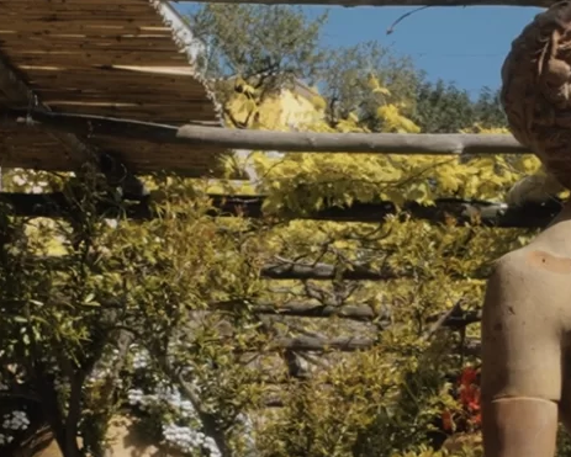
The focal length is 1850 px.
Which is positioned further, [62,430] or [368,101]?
[368,101]

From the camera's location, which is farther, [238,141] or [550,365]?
[238,141]

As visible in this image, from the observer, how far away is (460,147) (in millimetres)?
6834

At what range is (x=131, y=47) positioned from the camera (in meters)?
6.33

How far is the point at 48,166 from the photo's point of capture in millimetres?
7796

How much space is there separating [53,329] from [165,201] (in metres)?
0.71

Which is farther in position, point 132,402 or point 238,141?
point 132,402

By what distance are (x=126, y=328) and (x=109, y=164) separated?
2.21ft

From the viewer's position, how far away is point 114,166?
24.9ft

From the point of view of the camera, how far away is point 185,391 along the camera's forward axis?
758 centimetres

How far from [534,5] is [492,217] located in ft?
7.78

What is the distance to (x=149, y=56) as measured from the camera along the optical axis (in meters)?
6.39

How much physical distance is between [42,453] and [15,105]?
7.82 feet

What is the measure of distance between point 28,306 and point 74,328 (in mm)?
204

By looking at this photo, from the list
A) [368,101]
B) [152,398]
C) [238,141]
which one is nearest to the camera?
[238,141]

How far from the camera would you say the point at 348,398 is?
7387mm

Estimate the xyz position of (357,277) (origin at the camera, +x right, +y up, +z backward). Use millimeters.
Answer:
(334, -230, -8626)

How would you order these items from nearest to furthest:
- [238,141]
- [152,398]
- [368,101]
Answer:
[238,141] < [152,398] < [368,101]

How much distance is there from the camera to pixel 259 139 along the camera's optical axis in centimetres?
667

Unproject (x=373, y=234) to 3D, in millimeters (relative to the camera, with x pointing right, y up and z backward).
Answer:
(393, -28, -8310)

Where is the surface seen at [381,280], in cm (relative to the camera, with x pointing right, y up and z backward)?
(44, -24, -842)

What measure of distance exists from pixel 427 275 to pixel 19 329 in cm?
168

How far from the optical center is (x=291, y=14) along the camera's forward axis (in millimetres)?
22208
